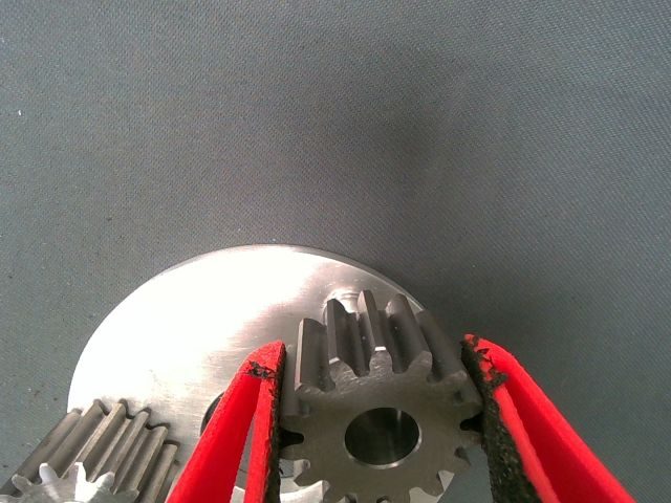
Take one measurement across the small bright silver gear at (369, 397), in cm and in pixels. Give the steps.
Physical size ≈ 3.7 cm
Endpoints: (289, 395), (480, 401)
Size in pixels = sqrt((480 - 289)^2 + (401 - 395)^2) = 191 px
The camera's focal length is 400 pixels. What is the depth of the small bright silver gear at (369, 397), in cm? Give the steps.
Distance from the camera = focal length * physical size / size in pixels = 400 * 3.7 / 191 = 7.7 cm
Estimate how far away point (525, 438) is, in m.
0.067
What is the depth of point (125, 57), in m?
0.114
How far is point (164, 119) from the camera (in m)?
0.119
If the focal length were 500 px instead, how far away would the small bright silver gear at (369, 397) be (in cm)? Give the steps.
Distance from the camera = focal length * physical size / size in pixels = 500 * 3.7 / 191 = 9.7 cm
